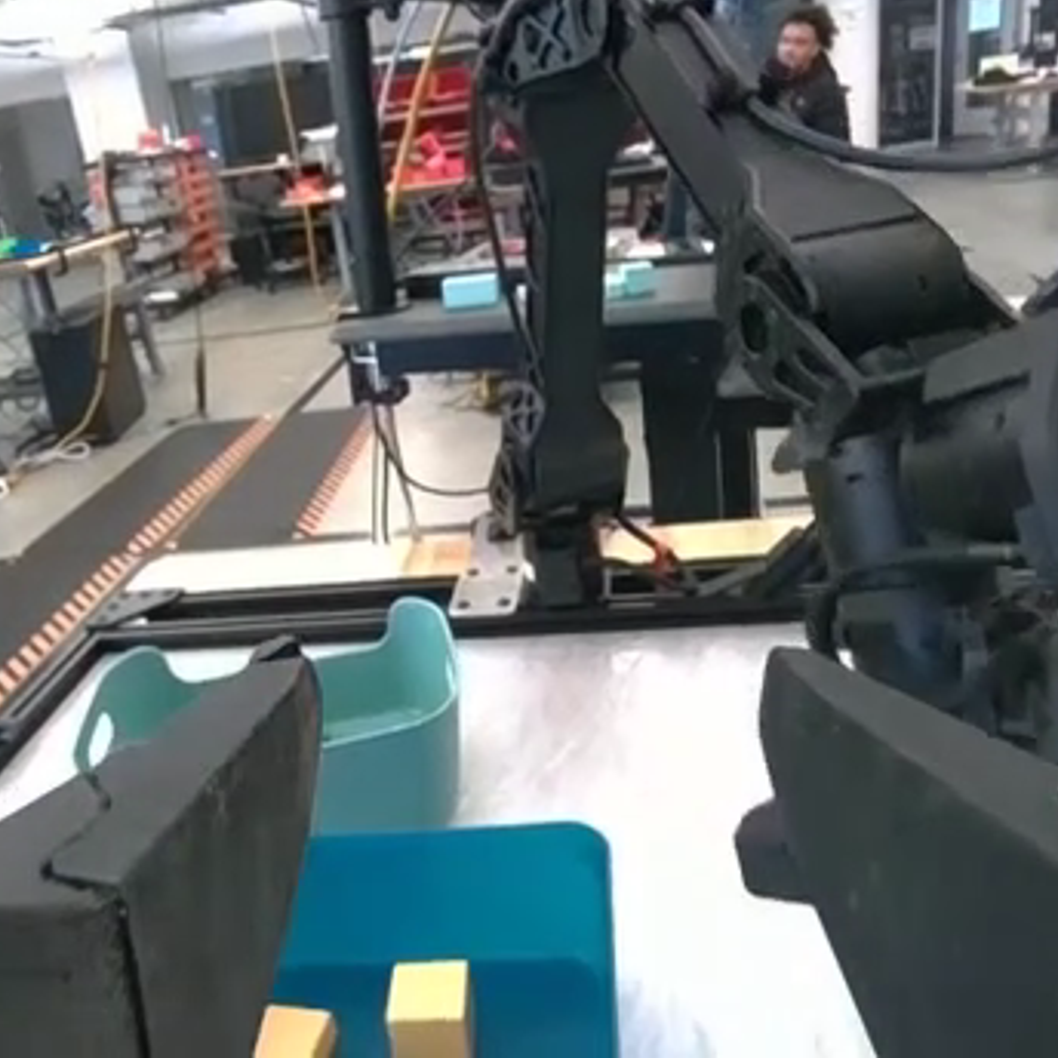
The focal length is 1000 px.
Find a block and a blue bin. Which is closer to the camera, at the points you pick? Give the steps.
Block: at (429, 1007), depth ≈ 39.4 cm
Blue bin: at (484, 899), depth ≈ 44.6 cm
Comparison: 39.4 < 44.6
Closer to the camera: block
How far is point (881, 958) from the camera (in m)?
0.082
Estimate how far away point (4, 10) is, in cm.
501.4
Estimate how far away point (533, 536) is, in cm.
72.8
